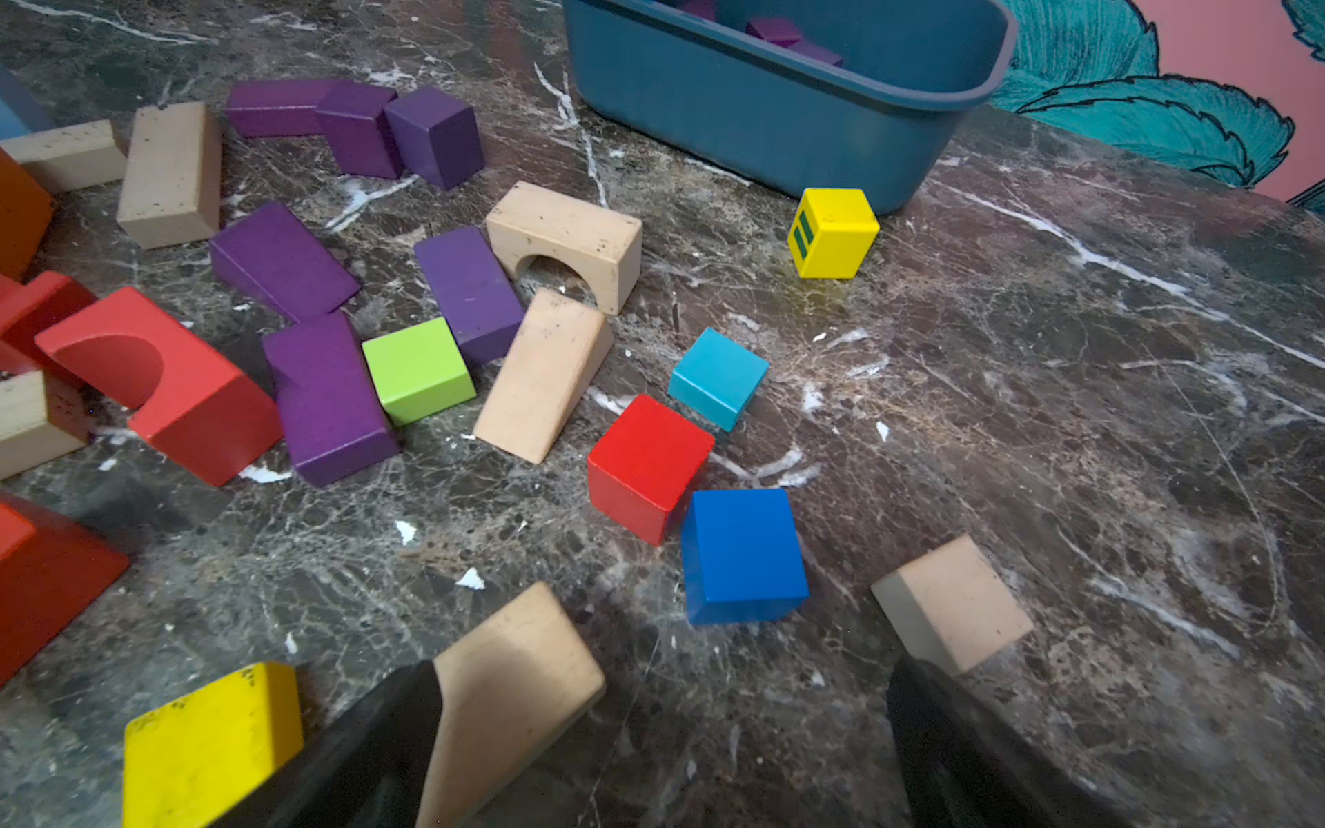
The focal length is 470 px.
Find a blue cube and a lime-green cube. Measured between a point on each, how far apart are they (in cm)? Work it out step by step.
Blue cube: pixel (720, 372), depth: about 18.1 cm
Lime-green cube: pixel (416, 363), depth: about 17.0 cm
Gap in the image plane: about 11.3 cm
Depth gap = 18.1 - 17.0 = 1.1 cm
Distance = sqrt(gap in the image plane^2 + depth gap^2) = sqrt(11.3^2 + 1.1^2) = 11.4 cm
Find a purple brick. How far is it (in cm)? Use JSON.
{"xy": [269, 257], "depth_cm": 18.5}
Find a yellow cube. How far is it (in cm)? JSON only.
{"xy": [204, 748], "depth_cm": 10.9}
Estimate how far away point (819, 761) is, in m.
0.131
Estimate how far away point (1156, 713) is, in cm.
14.5
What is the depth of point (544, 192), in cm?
20.3
